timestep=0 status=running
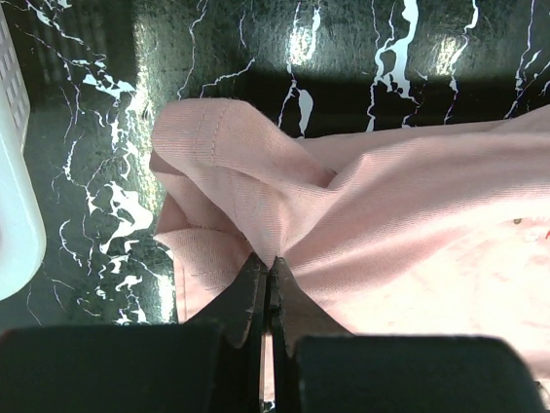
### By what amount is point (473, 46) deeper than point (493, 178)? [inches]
roughly 1.6 inches

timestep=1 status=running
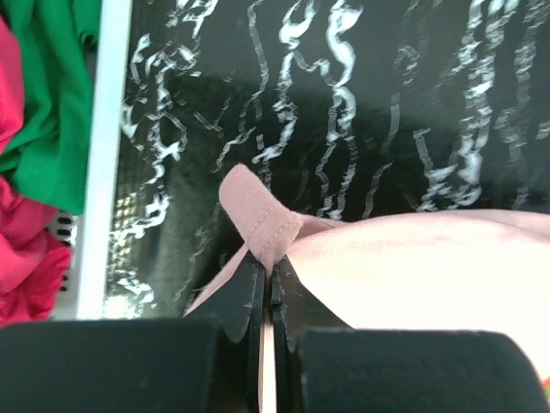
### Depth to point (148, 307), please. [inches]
roughly 12.8 inches

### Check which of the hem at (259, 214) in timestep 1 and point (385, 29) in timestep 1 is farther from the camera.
point (385, 29) in timestep 1

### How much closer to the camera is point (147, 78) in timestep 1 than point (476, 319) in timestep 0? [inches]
2.6 inches

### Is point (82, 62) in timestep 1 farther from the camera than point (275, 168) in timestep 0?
yes

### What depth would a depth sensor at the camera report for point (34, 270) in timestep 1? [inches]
roughly 11.3 inches

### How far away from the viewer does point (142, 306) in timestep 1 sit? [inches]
roughly 12.8 inches

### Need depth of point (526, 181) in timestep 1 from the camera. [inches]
roughly 14.6 inches

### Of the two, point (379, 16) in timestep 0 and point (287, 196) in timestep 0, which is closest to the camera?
point (287, 196) in timestep 0

